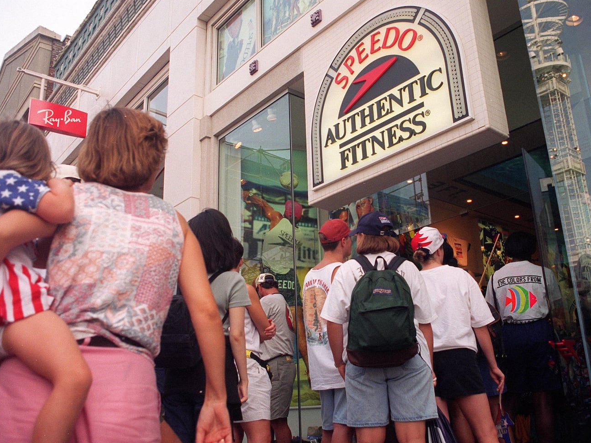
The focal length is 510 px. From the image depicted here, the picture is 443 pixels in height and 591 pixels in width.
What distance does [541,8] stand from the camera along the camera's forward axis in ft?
14.4

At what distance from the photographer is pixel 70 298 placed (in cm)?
151

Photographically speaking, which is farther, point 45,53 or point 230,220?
point 45,53

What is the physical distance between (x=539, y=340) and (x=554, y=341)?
0.11m

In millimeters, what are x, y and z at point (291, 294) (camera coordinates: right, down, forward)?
(-53, 952, 6692)

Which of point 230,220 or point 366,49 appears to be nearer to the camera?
point 366,49

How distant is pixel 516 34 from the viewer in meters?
6.76

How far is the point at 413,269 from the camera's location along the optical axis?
3.20 m

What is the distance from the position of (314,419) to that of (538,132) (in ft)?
17.6

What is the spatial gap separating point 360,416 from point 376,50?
4.15m

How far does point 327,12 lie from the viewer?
6.62 m

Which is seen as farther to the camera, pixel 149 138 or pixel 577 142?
pixel 577 142

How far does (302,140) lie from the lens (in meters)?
7.37

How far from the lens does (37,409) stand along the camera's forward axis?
4.50 ft

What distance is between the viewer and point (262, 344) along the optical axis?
414 cm

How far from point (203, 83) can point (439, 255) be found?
638 centimetres

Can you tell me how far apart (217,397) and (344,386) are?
6.96 feet

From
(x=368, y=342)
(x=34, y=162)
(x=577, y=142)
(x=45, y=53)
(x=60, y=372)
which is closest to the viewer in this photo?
(x=60, y=372)

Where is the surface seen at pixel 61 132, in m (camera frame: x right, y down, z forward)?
(-4.90, -1.86, 10.87)

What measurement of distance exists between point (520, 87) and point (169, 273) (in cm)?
737

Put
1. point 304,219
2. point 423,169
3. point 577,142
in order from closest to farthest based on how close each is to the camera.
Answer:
point 577,142, point 423,169, point 304,219

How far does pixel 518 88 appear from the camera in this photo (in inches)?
301

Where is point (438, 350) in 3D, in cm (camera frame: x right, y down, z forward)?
(105, 94, 373)
